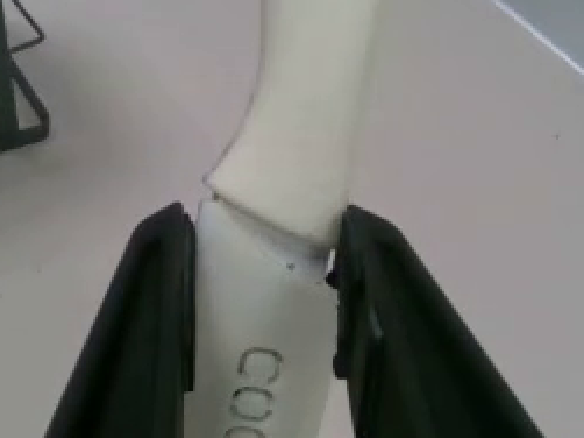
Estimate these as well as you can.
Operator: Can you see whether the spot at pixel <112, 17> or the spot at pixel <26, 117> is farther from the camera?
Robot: the spot at pixel <112, 17>
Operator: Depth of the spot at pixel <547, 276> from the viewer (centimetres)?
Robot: 43.4 centimeters
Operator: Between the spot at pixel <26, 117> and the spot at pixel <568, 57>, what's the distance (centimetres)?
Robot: 37.5 centimeters
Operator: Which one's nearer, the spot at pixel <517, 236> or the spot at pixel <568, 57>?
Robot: the spot at pixel <517, 236>
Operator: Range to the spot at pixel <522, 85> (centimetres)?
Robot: 53.1 centimeters
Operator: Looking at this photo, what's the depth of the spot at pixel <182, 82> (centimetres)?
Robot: 45.6 centimeters
